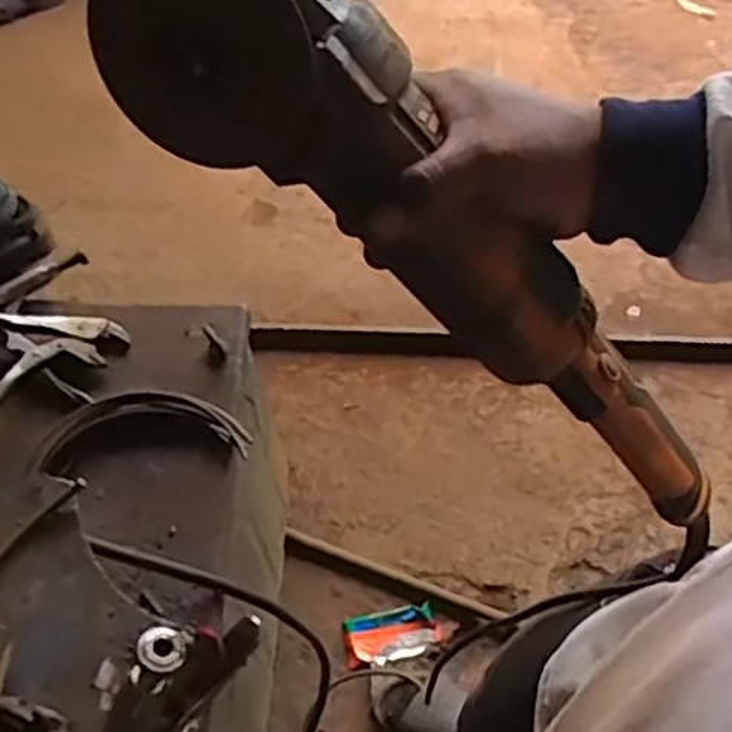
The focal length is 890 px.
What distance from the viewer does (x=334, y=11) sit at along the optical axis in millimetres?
373

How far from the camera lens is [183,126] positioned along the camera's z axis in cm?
37.5

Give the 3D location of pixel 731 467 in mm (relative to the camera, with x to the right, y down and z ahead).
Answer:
(559, 157, 1357)

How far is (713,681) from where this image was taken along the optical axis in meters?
0.29

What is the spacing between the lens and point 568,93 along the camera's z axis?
1978mm

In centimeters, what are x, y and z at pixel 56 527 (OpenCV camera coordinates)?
(-17.5, 9.2, 50.0)

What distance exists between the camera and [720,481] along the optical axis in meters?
1.35

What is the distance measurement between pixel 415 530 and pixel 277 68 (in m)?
1.06

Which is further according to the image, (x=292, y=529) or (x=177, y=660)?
(x=292, y=529)

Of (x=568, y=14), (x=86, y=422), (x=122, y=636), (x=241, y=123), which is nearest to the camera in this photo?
(x=241, y=123)

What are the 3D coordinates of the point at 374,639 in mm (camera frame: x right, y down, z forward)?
(13, 393, 1256)

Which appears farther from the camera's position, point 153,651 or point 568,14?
point 568,14

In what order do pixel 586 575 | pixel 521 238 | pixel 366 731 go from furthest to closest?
pixel 586 575 → pixel 366 731 → pixel 521 238

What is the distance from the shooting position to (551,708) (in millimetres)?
490

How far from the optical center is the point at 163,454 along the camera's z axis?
859 millimetres

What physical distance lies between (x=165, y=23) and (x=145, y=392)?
0.56 meters

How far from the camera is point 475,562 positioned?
1315mm

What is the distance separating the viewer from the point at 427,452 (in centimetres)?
139.4

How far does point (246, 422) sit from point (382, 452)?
47.1cm

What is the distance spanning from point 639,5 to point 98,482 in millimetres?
1804

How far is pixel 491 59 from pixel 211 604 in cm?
156.2

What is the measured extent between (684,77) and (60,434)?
1.62 m

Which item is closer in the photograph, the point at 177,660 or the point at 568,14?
the point at 177,660
